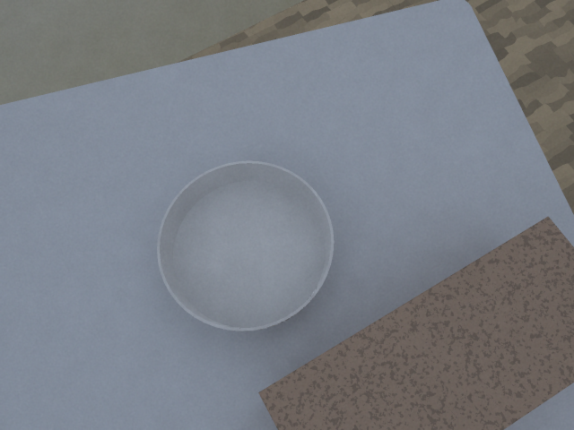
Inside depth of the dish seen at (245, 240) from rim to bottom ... 2.8 cm
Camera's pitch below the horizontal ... 70 deg
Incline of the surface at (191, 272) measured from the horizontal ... 0 deg
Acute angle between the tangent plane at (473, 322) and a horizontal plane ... 0 deg
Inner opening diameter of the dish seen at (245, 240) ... 13.8 cm
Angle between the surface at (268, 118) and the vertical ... 90 deg
